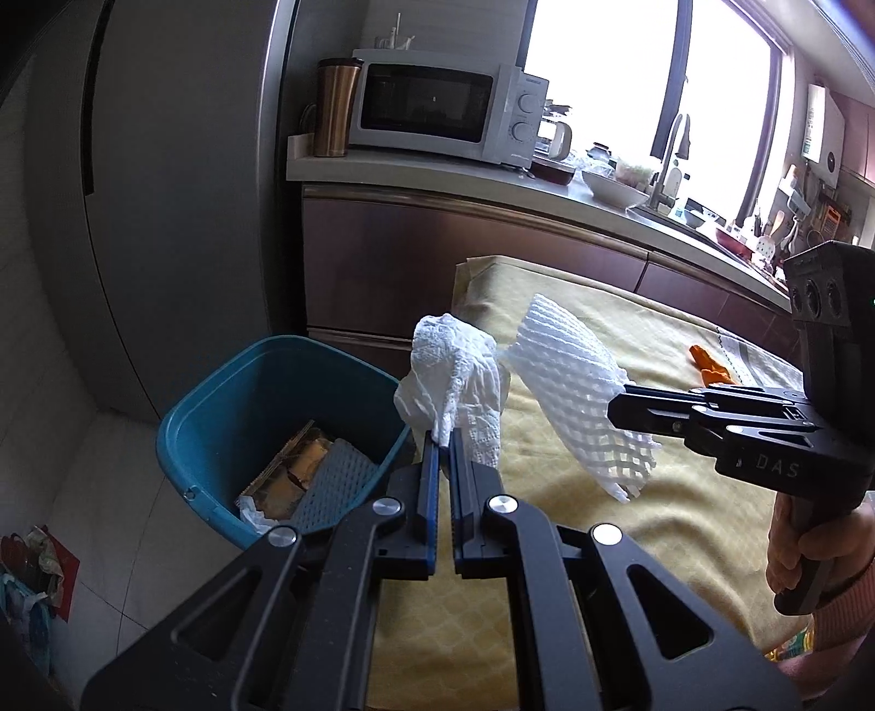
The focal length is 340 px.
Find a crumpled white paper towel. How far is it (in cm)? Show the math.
Location: (454, 378)
Endpoints: (407, 374), (503, 398)
Size in pixels = √((503 − 407)² + (398 − 374)²) = 99 px
Actual size ≈ 4.2 cm
Depth = focal length × actual size / size in pixels = 340 × 4.2 / 99 = 14.4 cm
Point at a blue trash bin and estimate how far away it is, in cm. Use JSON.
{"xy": [219, 400], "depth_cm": 27.6}
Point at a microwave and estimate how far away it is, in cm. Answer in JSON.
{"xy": [438, 104], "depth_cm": 59.1}
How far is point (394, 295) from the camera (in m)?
0.68
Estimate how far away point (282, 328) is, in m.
0.67
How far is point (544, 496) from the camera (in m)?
0.18
